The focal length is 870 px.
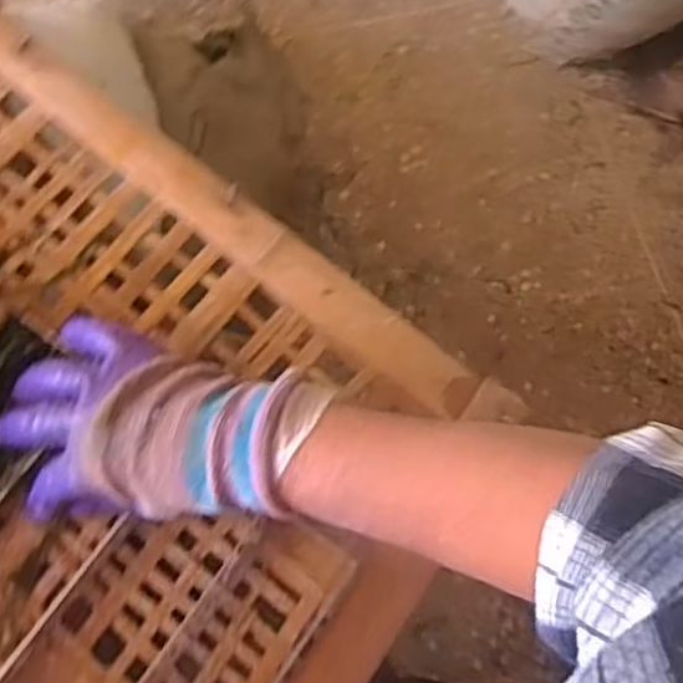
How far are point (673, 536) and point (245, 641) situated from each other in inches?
11.27

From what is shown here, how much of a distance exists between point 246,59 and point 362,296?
106.0cm

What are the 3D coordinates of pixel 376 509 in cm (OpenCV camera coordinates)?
(1.5, 7.5, 40.8)

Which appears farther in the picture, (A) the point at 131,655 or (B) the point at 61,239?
(B) the point at 61,239

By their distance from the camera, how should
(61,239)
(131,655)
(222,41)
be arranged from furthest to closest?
(222,41) → (61,239) → (131,655)

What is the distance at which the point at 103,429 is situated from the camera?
0.44 meters

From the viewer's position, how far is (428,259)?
5.161 feet

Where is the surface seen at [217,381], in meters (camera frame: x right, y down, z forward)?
(-0.066, 0.020, 0.460)

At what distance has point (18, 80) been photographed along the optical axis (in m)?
0.58

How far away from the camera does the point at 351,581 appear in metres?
0.52

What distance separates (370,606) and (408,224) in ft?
3.75

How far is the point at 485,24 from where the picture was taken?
171.6cm

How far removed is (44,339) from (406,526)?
250 mm

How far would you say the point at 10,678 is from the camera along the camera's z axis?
48.7 cm

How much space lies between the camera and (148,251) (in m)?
0.56

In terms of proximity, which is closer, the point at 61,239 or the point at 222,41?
the point at 61,239

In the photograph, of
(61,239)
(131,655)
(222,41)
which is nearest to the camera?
(131,655)

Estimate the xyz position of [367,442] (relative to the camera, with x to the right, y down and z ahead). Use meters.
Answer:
(0.012, 0.045, 0.410)

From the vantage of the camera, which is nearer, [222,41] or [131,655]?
[131,655]

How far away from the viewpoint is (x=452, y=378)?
1.815ft

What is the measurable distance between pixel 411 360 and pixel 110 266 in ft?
0.66

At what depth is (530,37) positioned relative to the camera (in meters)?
1.65

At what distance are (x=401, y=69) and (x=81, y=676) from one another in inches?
55.15
